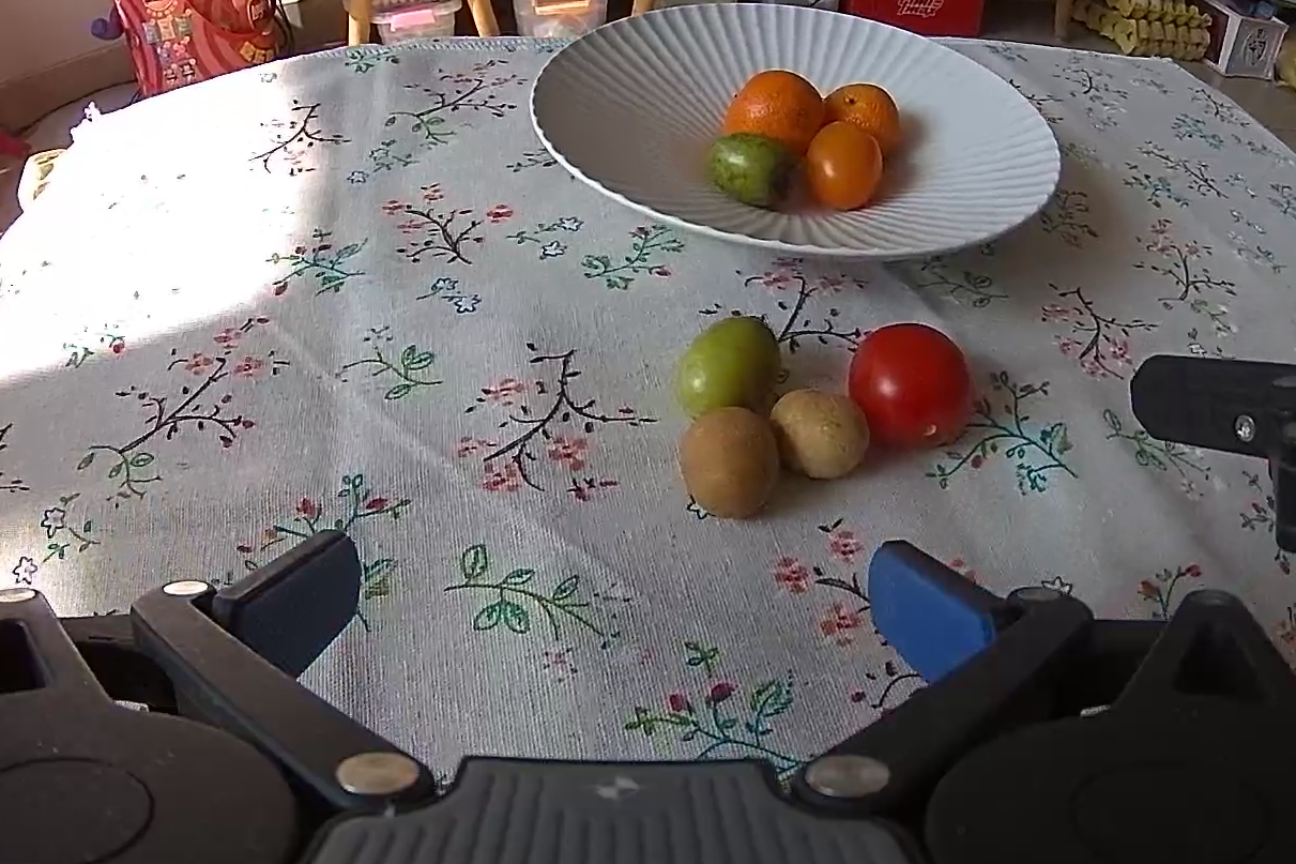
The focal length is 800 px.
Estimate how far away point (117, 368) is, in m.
0.241
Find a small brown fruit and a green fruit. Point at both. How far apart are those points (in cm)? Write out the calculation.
Small brown fruit: at (731, 465), depth ≈ 19.7 cm
Green fruit: at (731, 363), depth ≈ 21.7 cm
Difference across the image ≈ 2.5 cm
Depth difference = 21.7 - 19.7 = 2.0 cm
Distance = sqrt(difference across the image^2 + depth difference^2) = sqrt(2.5^2 + 2.0^2) = 3.2 cm
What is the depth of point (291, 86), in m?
0.372
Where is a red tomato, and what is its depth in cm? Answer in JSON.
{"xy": [909, 377], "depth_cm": 20.7}
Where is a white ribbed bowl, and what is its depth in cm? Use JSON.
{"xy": [629, 102], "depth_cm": 32.6}
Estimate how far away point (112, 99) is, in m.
1.193
